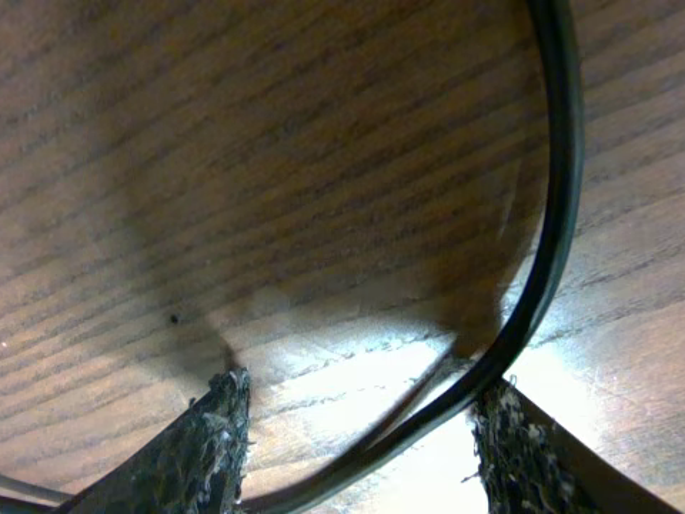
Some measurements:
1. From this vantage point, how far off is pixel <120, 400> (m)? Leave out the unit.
0.100
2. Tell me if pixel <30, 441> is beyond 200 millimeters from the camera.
nope
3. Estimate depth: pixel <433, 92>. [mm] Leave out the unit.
67
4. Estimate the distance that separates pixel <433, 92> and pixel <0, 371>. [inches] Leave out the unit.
4.0
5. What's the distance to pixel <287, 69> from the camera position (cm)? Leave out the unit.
6.7
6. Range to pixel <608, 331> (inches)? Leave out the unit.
3.4
